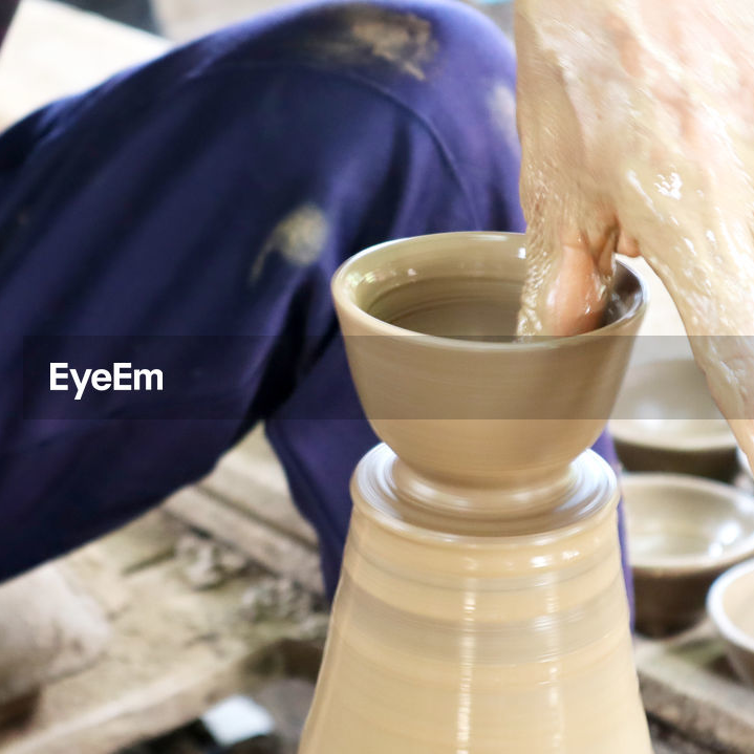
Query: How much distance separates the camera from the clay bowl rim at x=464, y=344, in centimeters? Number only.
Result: 48.7
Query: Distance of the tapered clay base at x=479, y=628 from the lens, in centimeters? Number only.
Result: 51.0
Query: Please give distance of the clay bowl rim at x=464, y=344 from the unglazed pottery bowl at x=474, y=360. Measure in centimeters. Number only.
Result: 0.5
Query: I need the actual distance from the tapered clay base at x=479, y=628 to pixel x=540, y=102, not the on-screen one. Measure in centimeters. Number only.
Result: 13.7
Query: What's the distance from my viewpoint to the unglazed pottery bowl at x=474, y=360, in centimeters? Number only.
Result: 48.6
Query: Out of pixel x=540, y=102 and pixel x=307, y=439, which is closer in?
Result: pixel x=540, y=102
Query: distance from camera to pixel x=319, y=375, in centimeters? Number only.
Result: 65.5
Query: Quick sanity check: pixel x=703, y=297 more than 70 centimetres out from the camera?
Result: no
